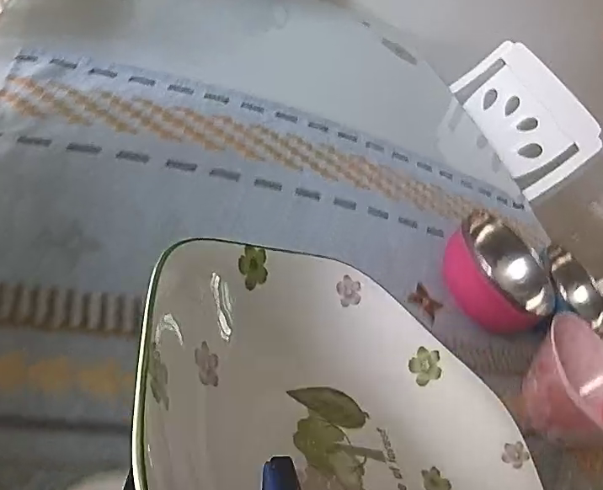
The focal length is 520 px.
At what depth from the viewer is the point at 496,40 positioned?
120.4 centimetres

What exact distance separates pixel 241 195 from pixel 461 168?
41.4 cm

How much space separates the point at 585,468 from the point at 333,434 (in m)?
0.410

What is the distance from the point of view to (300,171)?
495 mm

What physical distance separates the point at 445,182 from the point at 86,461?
55.2cm

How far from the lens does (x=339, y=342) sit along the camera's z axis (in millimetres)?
207

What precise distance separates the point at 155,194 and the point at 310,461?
0.884 ft

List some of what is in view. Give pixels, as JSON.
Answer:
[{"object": "pale pink cup", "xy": [583, 385]}]

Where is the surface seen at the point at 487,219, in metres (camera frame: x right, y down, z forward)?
(0.182, -0.030, 0.486)

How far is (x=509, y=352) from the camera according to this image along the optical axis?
18.84 inches

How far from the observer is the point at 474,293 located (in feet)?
1.424

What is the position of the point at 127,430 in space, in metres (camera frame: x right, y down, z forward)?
(-0.090, 0.096, 0.248)

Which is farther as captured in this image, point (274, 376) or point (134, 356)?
point (134, 356)

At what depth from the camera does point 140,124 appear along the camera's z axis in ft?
1.411

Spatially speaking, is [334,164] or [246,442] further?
[334,164]

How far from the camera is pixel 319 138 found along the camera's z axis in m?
0.560

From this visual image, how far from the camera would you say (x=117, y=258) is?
0.320m

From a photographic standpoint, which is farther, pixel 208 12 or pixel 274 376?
pixel 208 12
